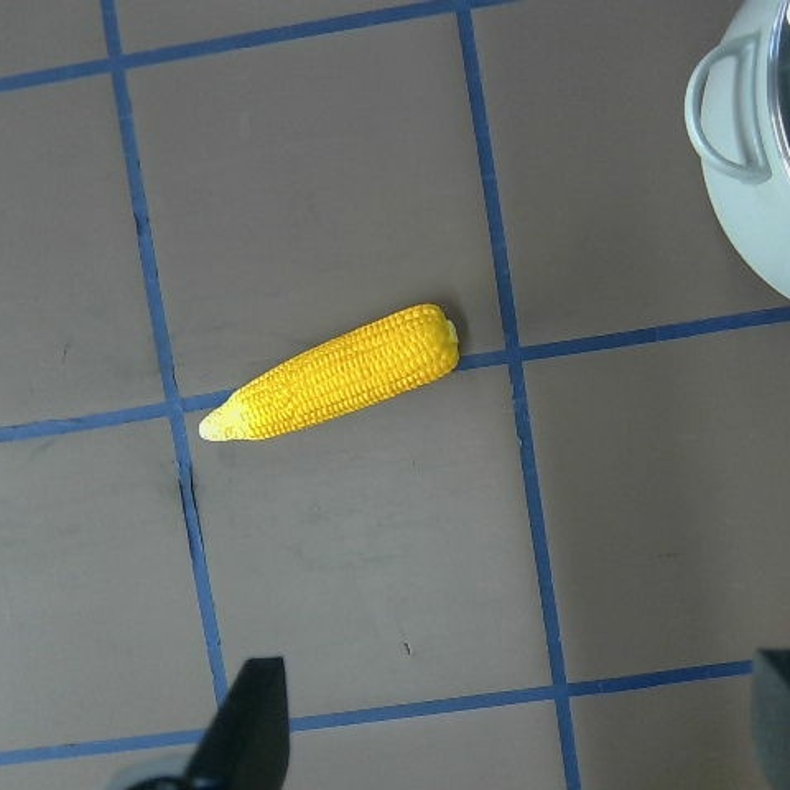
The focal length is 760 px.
1. Please report the left/right offset of the corn at column 400, row 353 from the gripper. Roughly is fine. Write numbers in words.
five centimetres to the left
2. How far in front of the tool tip does the corn at column 400, row 353 sit along the tool axis, ignoring sideways offset? Roughly is fine. Write numbers in words.
thirty-three centimetres
3. I'd like to know the vertical offset, gripper frame, from my fingers' line to the corn at column 400, row 353. Roughly is fine. Write numbers in words.
five centimetres up
